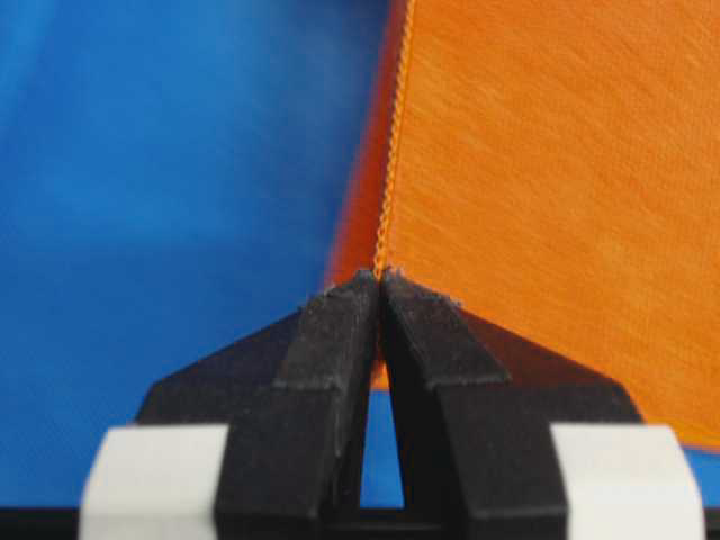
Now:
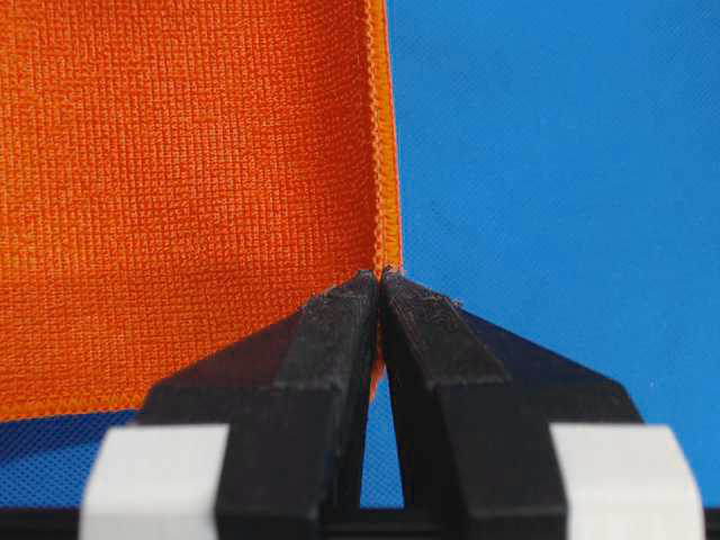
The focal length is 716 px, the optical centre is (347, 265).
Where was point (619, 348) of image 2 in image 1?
out of view
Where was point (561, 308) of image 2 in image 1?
out of view
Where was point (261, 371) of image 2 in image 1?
on the gripper
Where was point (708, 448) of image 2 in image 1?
out of view
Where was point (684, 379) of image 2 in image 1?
out of view
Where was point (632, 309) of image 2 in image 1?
out of view
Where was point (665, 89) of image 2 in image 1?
out of view
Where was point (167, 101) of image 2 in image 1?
out of view
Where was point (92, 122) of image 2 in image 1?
out of view
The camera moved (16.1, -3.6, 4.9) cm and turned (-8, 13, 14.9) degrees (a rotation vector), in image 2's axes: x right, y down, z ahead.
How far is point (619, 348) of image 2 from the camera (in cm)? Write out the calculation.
In image 1: out of view, so can't triangulate
Estimated depth ≈ 21.9 cm
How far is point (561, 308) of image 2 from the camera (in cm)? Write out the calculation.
In image 1: out of view, so can't triangulate
Estimated depth ≈ 21.6 cm
